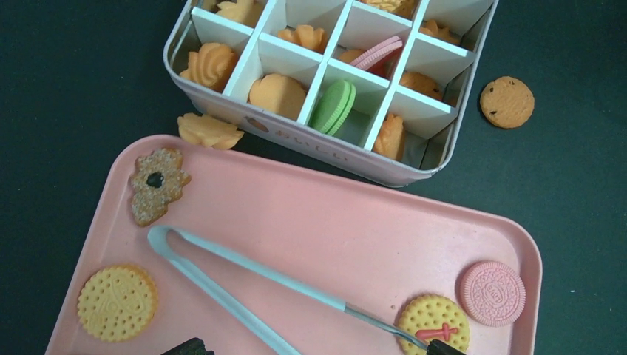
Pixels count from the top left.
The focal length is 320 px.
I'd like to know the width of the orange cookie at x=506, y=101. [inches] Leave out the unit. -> 1.6
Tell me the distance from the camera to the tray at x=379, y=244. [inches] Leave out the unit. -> 9.0
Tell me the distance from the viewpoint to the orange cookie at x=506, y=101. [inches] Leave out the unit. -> 9.8
